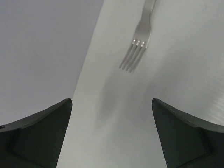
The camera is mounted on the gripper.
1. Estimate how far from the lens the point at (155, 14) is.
Around 17.5 centimeters
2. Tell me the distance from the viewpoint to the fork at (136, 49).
Around 19.6 centimeters
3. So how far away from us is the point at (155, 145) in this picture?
Around 19.9 centimeters
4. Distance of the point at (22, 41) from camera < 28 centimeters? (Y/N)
Y
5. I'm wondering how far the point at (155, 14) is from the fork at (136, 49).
Around 5.0 centimeters
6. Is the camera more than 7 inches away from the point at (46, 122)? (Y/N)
N
